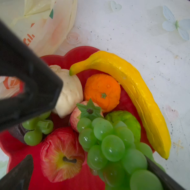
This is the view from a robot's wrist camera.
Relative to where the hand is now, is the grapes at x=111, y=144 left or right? right
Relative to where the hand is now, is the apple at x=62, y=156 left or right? left
